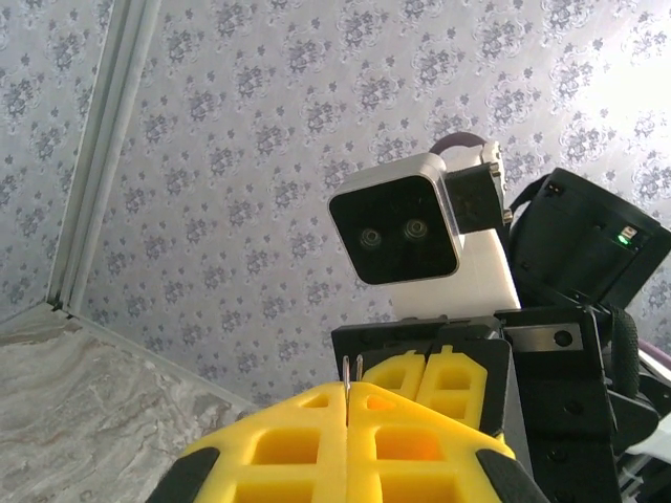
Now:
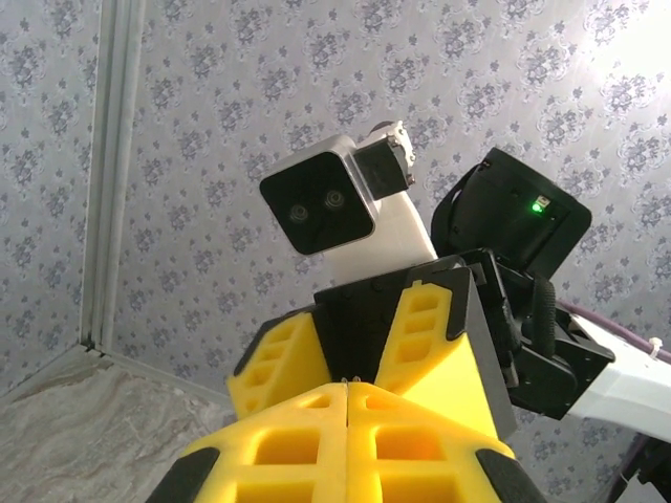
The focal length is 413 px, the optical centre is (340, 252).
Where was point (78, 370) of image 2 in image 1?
[42, 329]
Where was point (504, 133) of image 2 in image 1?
[527, 142]
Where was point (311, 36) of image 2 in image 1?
[348, 11]
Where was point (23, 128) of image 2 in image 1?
[24, 53]
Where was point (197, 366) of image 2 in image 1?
[171, 341]
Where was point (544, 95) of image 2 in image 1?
[572, 110]
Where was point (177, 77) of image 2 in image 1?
[198, 31]
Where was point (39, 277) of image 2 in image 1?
[14, 222]
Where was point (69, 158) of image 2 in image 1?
[68, 98]
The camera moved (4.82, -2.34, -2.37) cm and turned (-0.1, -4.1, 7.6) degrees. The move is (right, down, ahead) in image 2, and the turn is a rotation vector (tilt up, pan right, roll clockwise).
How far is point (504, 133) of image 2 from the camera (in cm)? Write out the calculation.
In image 1: (527, 142)
Lens distortion: small
Corrected for the turn = (527, 142) rotated by (0.1, 4.1, -7.6) degrees = (547, 111)
Shift in x = 547 - 504 = 43 px
Pixels from centre = 547 - 340 = 207 px
Depth = (focal length * move right - pixels from centre * move ahead) / shift = (413 * 4.82 - 207 * (-2.37)) / 43 = (1990.66 - (-490.59)) / 43 = 2481.25 / 43 = 57.7 cm
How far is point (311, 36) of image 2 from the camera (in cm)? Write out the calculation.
In image 1: (348, 11)
Lens distortion: small
Corrected for the turn = (348, 11) rotated by (0.1, 4.1, -7.6) degrees = (345, 9)
Shift in x = 345 - 311 = 34 px
Pixels from centre = 345 - 340 = 5 px
Depth = (focal length * move right - pixels from centre * move ahead) / shift = (413 * 4.82 - 5 * (-2.37)) / 34 = (1990.66 - (-11.85)) / 34 = 2002.51 / 34 = 58.9 cm
